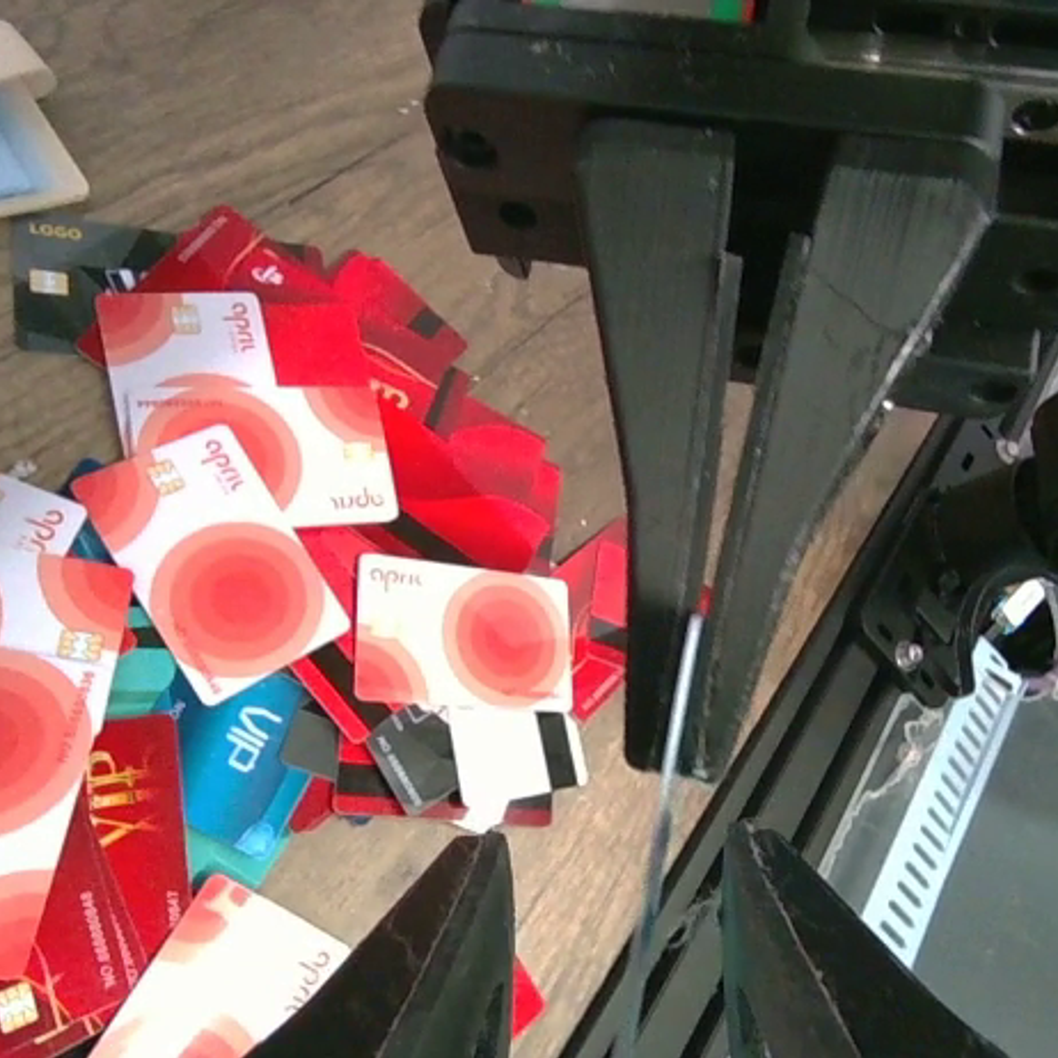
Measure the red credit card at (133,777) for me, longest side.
I'd guess 6.9 cm.

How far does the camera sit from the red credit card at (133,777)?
The camera is 26.9 cm from the red credit card at (133,777).

